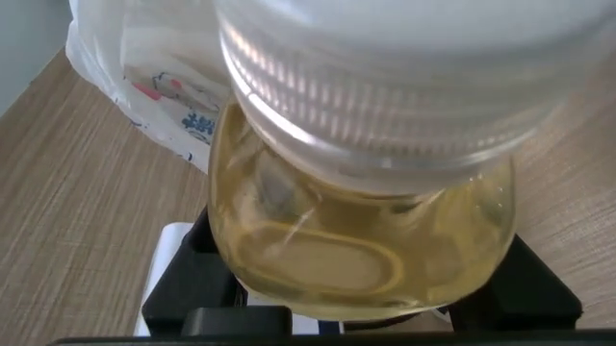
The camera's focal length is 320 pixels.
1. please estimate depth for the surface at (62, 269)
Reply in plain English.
The estimated depth of the surface at (62, 269) from the camera is 188 mm.
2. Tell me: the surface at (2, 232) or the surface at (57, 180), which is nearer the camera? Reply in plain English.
Of the two, the surface at (2, 232) and the surface at (57, 180), the one nearest the camera is the surface at (2, 232).
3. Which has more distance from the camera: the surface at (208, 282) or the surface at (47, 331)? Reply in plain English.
Of the surface at (47, 331) and the surface at (208, 282), the more distant from the viewpoint is the surface at (47, 331).
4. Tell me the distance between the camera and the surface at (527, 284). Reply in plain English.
The distance from the camera to the surface at (527, 284) is 70 mm.
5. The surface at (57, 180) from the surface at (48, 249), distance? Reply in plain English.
The segment joining the surface at (57, 180) and the surface at (48, 249) has a length of 54 mm.
